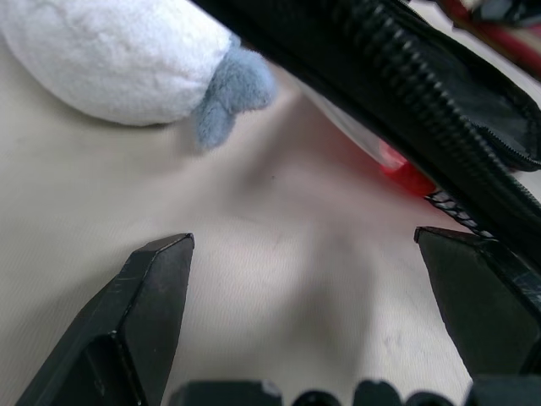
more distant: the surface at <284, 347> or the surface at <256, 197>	surface at <256, 197>
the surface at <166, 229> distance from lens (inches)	4.3
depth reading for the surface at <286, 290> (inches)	4.3
